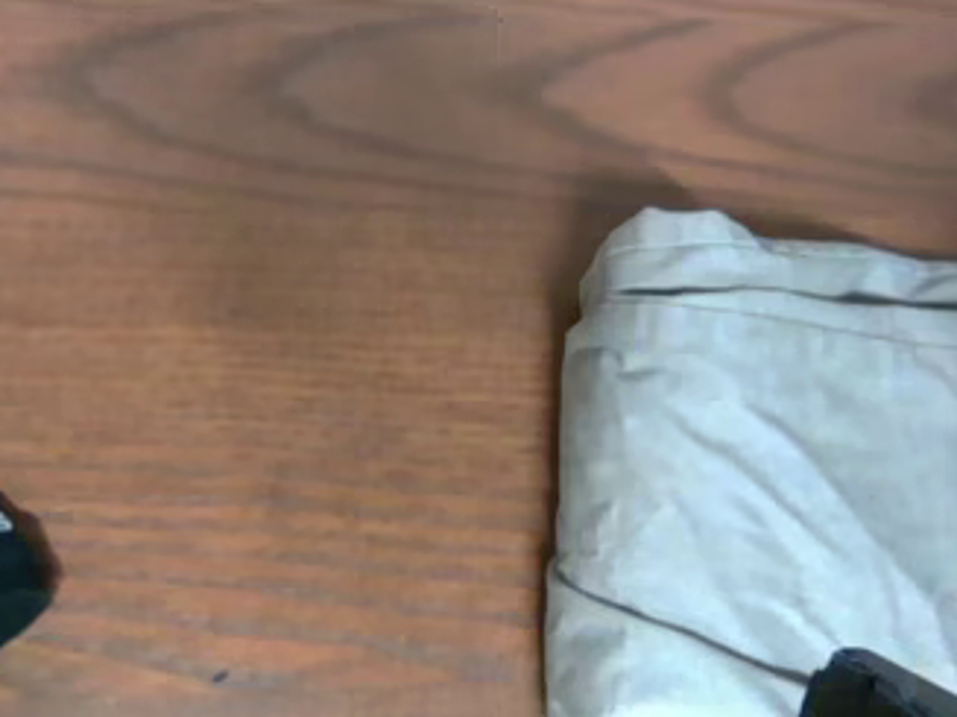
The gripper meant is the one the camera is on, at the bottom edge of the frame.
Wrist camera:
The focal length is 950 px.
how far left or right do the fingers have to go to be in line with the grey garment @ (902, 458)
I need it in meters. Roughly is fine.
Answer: 0.20 metres right
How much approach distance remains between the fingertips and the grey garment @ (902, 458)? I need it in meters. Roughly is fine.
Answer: 0.23 metres
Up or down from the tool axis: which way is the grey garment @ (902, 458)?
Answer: down
